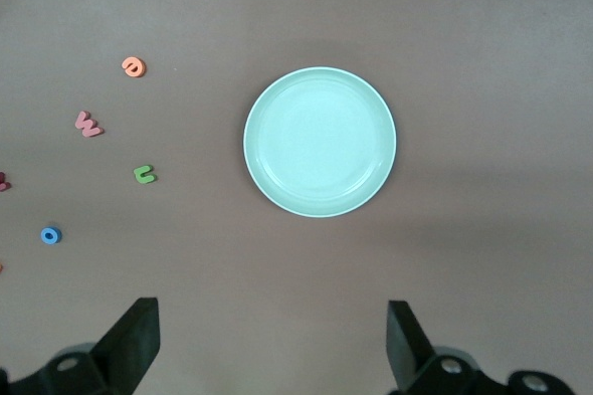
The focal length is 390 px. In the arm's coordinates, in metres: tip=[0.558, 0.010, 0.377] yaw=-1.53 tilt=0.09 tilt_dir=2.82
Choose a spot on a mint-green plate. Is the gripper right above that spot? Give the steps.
Mint-green plate: pixel (321, 130)
Going straight down, the gripper lands at: (300, 156)
Offset right in the picture ≈ 0.028 m
Offset up in the picture ≈ 0.036 m
Picture right, in the arm's axes = (cos(yaw), sin(yaw)) = (cos(-1.53), sin(-1.53)) = (0.041, -0.999)
Picture up, in the arm's axes = (-sin(yaw), cos(yaw)) = (0.999, 0.041)
Move = offset right · picture right + offset up · picture up = 0.028 · (0.041, -0.999) + 0.036 · (0.999, 0.041) = (0.037, -0.026) m
Target = tip + move = (0.558, 0.010) + (0.037, -0.026) = (0.595, -0.016) m
Length of the move = √(0.037² + (-0.026)²) = 0.045 m
Lined up (within 0.02 m)? 0.045 ≥ 0.02, so no
